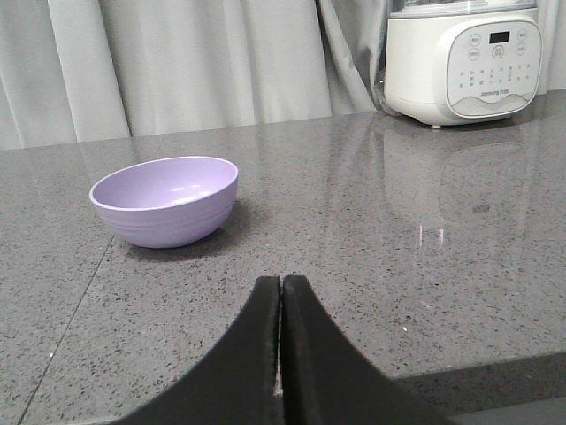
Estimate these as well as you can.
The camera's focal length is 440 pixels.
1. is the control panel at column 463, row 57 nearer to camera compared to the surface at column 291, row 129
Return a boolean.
True
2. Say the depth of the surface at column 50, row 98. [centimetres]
78.6 cm
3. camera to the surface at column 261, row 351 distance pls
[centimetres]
8.0 cm
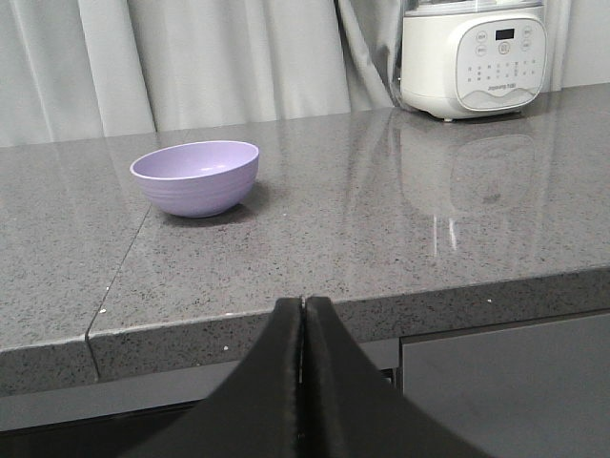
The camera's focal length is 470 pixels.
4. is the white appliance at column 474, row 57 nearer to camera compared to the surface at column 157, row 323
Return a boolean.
False
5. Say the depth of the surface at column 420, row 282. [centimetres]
35.5 cm
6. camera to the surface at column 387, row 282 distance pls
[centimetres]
35.9 cm
